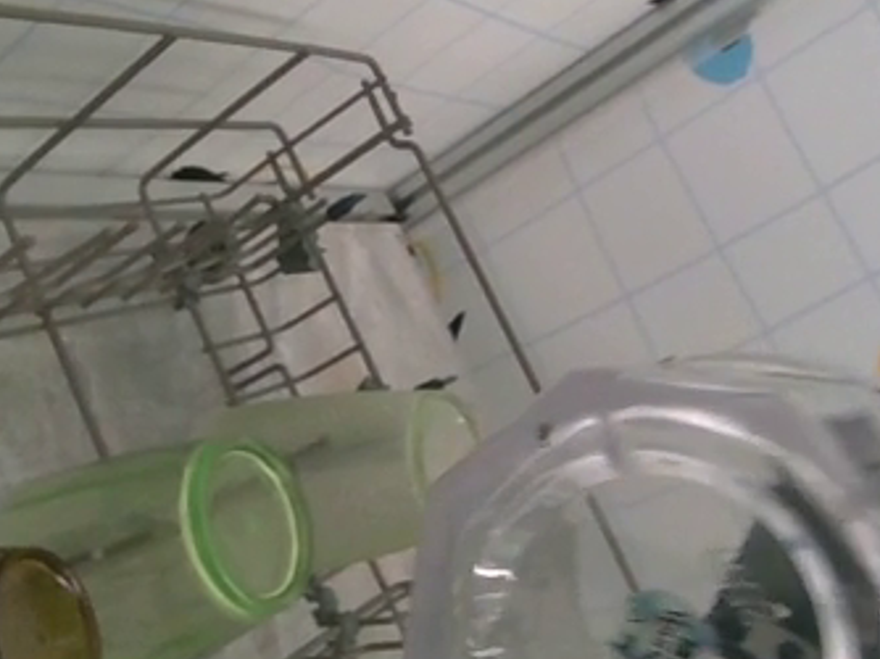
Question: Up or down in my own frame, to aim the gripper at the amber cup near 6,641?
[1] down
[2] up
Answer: [1] down

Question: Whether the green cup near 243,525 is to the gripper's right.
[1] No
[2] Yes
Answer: [1] No

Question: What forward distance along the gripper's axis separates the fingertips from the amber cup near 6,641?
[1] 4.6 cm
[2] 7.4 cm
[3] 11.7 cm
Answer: [3] 11.7 cm

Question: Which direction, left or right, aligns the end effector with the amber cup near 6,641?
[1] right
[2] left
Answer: [2] left

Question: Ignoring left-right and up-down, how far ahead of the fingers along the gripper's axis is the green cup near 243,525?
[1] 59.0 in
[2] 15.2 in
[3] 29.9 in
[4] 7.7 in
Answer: [4] 7.7 in

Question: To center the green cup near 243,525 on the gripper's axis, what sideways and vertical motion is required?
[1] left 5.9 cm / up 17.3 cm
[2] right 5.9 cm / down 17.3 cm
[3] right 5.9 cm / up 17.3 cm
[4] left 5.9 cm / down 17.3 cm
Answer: [4] left 5.9 cm / down 17.3 cm

